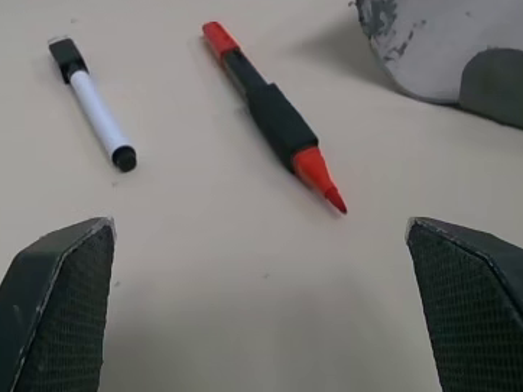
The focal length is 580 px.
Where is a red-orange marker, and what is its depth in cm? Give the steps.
Position in the image: (288, 133)
Endpoints: (261, 129), (292, 106)
Apparent size = √((292 - 261)² + (129 - 106)²) = 39 px
Actual size ≈ 1.4 cm
Depth = focal length × actual size / apparent size = 580 × 1.4 / 39 = 20.8 cm
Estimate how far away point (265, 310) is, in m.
0.151
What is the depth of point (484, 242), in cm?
8.4
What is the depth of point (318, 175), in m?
0.184
